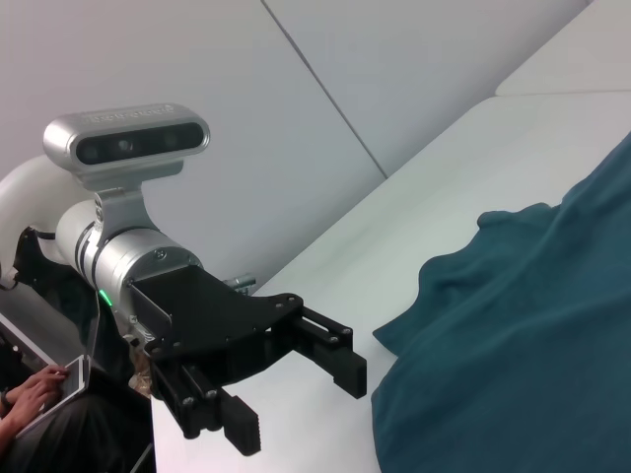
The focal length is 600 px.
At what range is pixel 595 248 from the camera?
0.43 metres

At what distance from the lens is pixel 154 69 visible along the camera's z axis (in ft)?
2.41

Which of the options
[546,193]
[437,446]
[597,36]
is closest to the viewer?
[437,446]

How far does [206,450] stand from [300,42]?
51.6 cm

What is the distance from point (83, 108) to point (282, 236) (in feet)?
1.01

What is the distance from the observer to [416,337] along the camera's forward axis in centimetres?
46.7

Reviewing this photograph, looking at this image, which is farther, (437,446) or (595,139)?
(595,139)

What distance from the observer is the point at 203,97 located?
76.4 cm

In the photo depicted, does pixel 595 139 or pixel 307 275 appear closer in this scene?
pixel 595 139

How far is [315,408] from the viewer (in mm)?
501

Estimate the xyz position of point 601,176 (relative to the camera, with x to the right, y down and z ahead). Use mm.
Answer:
(223, -50, 478)

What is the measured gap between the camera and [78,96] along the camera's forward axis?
71.4cm

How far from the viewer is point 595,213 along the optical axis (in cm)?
45.4

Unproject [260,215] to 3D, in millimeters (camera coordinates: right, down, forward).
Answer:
(-84, -34, 837)

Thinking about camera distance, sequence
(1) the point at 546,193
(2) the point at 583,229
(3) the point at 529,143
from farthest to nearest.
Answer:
(3) the point at 529,143, (1) the point at 546,193, (2) the point at 583,229

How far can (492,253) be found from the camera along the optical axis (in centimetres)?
50.7

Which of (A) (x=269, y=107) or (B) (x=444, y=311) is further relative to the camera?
(A) (x=269, y=107)

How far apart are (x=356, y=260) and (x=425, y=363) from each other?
0.26 m

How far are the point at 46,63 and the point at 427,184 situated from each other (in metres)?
0.47

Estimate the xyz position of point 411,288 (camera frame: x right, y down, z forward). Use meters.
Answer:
(0.085, 0.045, 0.558)

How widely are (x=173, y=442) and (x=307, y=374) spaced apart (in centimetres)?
17.4

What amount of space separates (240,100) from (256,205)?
0.474 feet

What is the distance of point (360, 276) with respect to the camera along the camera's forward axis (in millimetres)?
647
